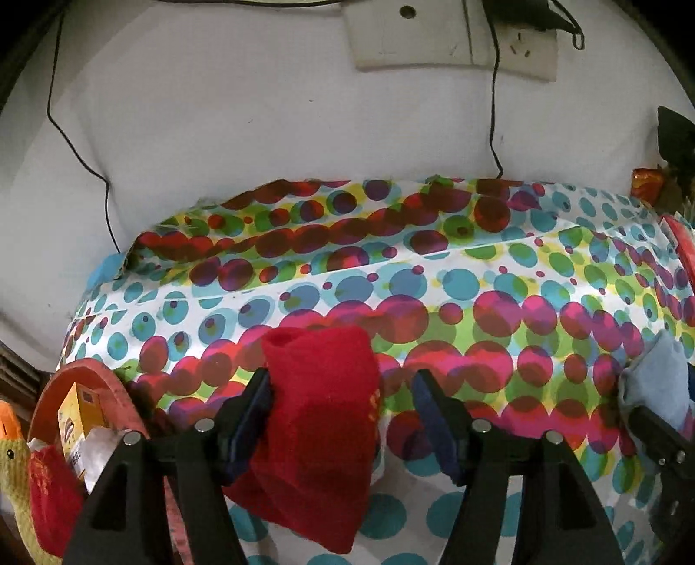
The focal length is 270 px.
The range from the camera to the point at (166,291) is 0.190m.
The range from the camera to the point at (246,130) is 0.165m.
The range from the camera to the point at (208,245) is 0.232m.
